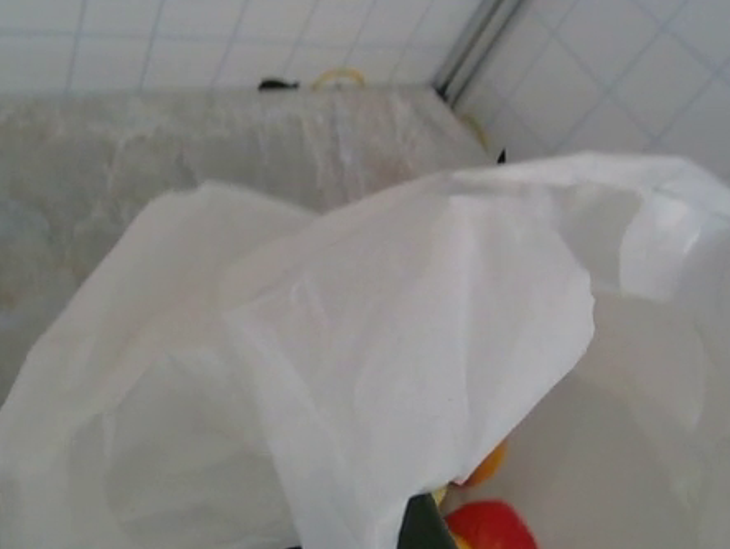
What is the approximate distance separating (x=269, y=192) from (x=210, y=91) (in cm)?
12.3

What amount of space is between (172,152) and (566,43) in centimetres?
43.8

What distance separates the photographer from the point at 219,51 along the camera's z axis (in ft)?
1.852

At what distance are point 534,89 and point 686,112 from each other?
16.9cm

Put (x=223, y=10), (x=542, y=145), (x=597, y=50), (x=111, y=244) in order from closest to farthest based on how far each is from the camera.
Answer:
(x=111, y=244)
(x=223, y=10)
(x=597, y=50)
(x=542, y=145)

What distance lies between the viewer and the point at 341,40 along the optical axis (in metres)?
0.638

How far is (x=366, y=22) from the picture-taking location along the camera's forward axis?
0.637 meters

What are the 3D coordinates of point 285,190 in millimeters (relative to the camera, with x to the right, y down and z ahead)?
(-64, -69, 524)

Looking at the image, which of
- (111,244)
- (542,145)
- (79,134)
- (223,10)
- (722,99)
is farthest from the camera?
(542,145)

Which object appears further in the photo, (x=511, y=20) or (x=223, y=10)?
(x=511, y=20)

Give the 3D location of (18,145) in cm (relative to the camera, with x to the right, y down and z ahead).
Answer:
(-23.8, -8.8, 43.5)

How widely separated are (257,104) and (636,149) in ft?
1.250

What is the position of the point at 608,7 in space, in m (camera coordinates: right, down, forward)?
(0.247, -0.270, 0.639)

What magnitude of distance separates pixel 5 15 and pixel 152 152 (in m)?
0.133

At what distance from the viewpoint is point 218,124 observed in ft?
1.771

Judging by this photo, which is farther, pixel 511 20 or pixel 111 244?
pixel 511 20

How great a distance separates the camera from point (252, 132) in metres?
0.552

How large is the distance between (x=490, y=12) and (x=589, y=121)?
6.52 inches

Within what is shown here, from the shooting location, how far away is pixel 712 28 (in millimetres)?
575

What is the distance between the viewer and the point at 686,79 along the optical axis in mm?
602

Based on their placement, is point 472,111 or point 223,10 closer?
point 223,10

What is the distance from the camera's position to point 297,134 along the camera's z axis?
579 mm

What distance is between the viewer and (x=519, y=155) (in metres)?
0.753
